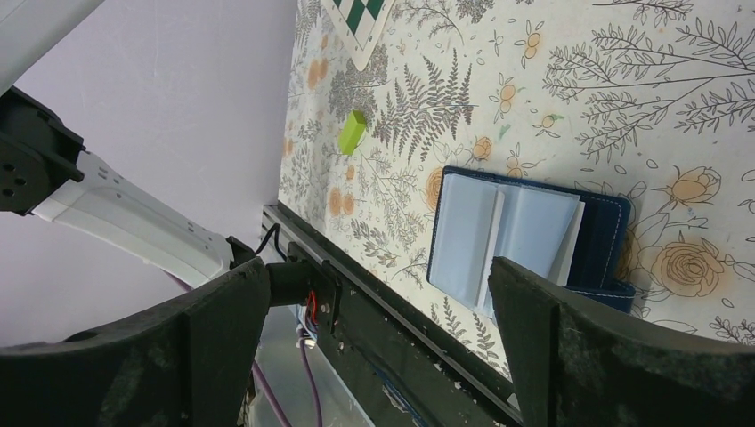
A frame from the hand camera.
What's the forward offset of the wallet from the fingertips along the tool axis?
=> about 0.058 m
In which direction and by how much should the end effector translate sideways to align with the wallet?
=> right 0.094 m
